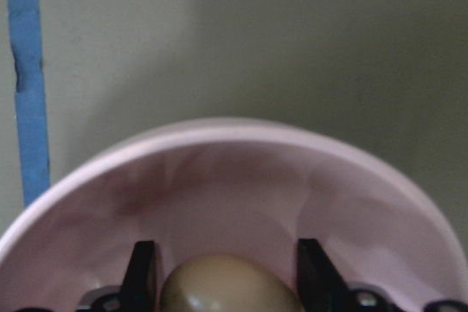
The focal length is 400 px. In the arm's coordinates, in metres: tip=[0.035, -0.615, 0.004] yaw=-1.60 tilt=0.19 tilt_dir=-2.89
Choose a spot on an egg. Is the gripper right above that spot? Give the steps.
Egg: pixel (219, 289)
Going straight down, the gripper lands at: (224, 261)
Offset right in the image ≈ -0.005 m
Offset up in the image ≈ 0.008 m (as if seen from straight overhead; perspective puts the point's pixel below the landing spot)
Image right, in the arm's axes = (cos(yaw), sin(yaw)) = (cos(-1.60), sin(-1.60)) = (-0.029, -1.000)
Image up, in the arm's axes = (-sin(yaw), cos(yaw)) = (1.000, -0.029)
Move = offset right * image right + offset up * image up = -0.005 * (-0.029, -1.000) + 0.008 * (1.000, -0.029) = (0.008, 0.005) m
Target = tip + move = (0.035, -0.615) + (0.008, 0.005) = (0.043, -0.610) m
Distance to move = sqrt(0.008^2 + 0.005^2) = 0.009 m
Lined up (within 0.02 m)? 0.009 < 0.02, so yes
